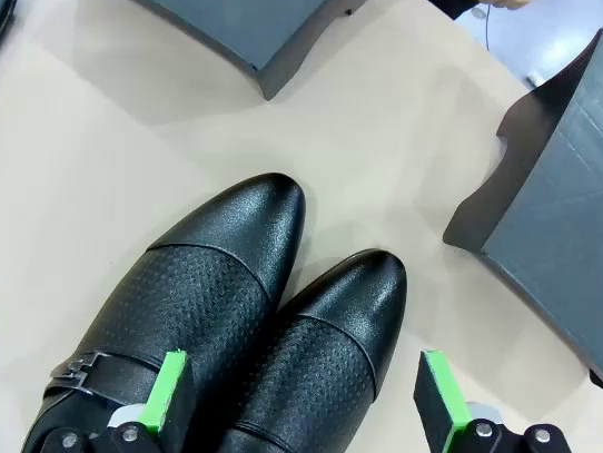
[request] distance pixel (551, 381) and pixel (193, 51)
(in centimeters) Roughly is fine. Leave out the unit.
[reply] 40
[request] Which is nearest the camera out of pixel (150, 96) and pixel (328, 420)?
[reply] pixel (328, 420)
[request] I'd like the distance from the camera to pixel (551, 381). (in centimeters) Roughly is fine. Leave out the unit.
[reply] 28
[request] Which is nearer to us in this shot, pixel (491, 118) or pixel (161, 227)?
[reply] pixel (161, 227)
